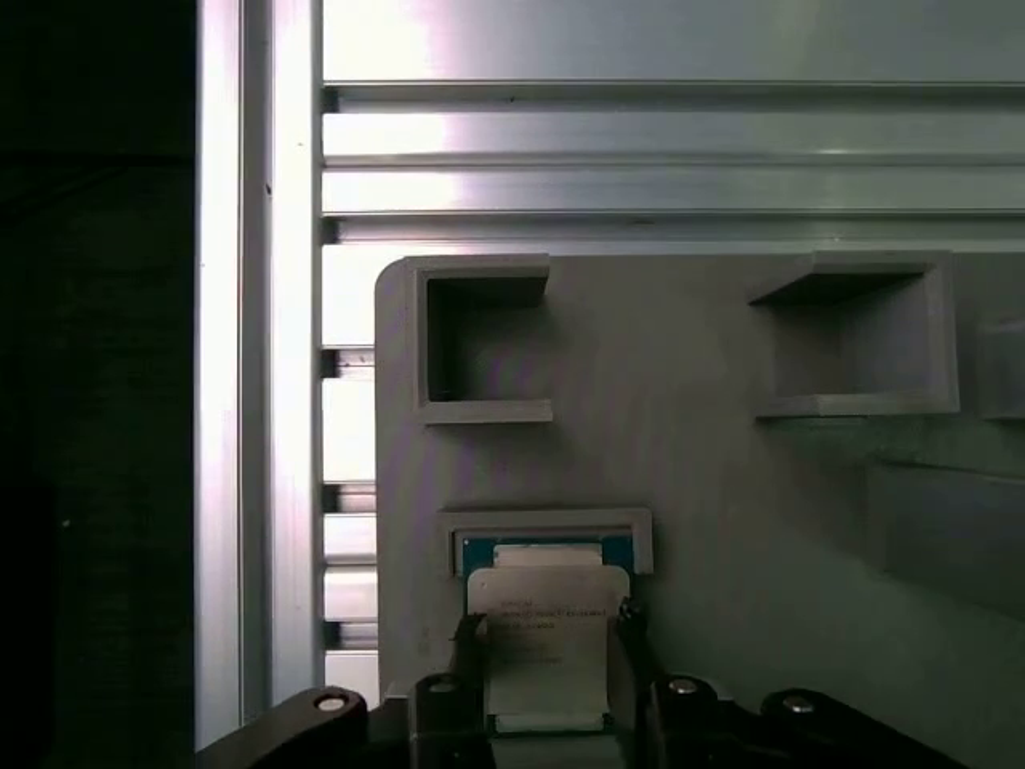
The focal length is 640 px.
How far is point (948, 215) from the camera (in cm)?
19.3
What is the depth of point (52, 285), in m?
1.02
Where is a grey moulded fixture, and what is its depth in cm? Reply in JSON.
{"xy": [862, 321], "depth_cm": 17.1}
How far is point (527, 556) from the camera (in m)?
0.17
